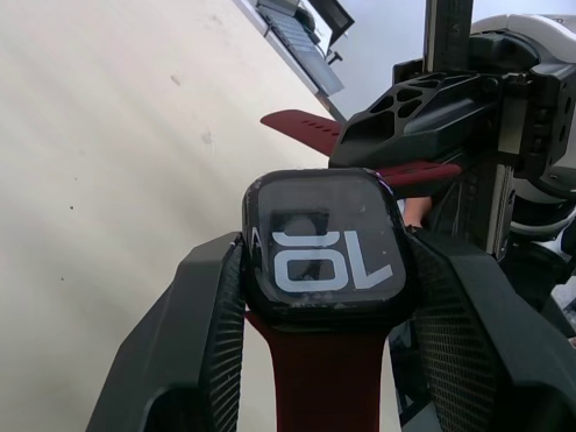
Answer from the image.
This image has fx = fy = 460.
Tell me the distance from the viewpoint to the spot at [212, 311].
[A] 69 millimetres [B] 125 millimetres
[A]
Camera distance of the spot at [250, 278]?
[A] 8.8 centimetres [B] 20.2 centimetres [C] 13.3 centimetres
[A]
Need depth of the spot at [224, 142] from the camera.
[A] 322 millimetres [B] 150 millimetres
[A]
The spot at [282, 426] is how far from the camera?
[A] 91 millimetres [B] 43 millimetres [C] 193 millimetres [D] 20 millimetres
[A]
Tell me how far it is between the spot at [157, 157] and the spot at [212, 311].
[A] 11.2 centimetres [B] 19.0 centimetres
[B]
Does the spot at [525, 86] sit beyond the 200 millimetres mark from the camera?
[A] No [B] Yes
[A]
